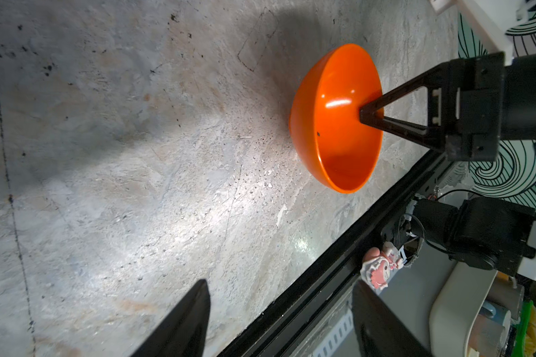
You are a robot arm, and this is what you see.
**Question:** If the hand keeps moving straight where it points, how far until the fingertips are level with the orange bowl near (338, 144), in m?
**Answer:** 0.155 m

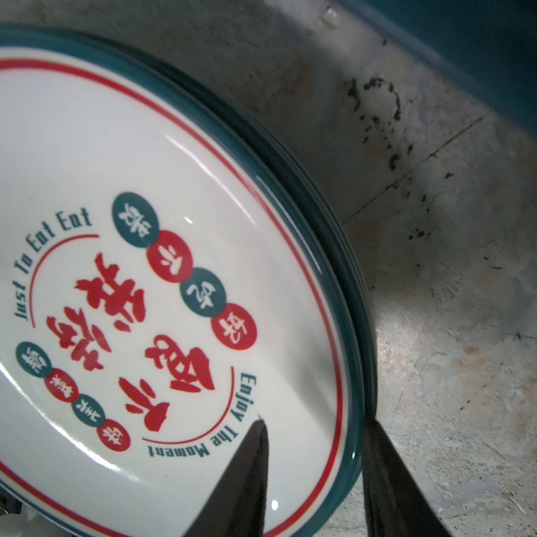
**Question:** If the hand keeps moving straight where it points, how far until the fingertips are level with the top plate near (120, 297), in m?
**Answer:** 0.040 m

